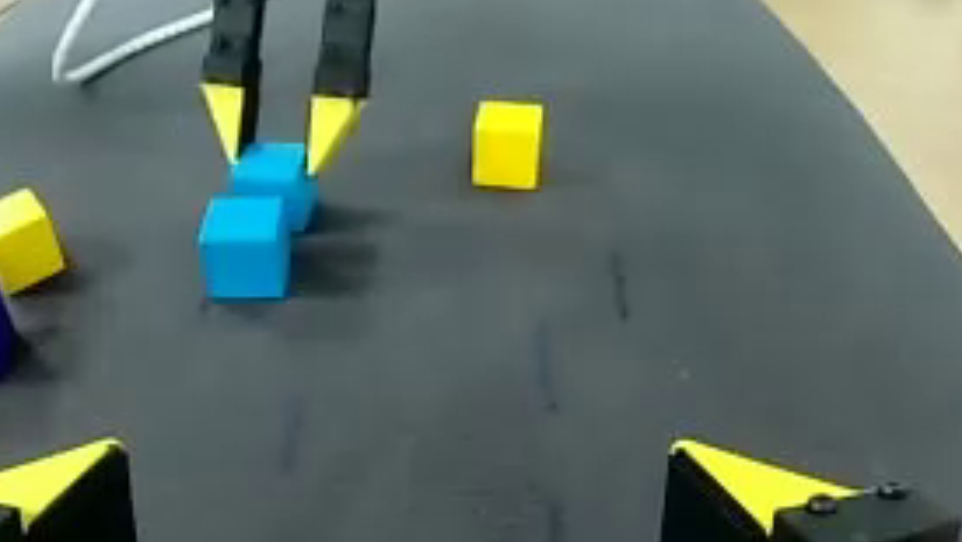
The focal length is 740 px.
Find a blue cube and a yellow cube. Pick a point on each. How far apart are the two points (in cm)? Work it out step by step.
Blue cube: pixel (243, 236), depth ≈ 27.1 cm
Yellow cube: pixel (19, 236), depth ≈ 27.7 cm
Difference across the image ≈ 10.2 cm
Depth difference = 27.7 - 27.1 = 0.6 cm
Distance = √(difference across the image² + depth difference²) = √(10.2² + 0.6²) = 10.2 cm
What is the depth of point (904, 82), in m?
2.24
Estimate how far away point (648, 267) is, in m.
0.30
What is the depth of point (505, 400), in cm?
24.0
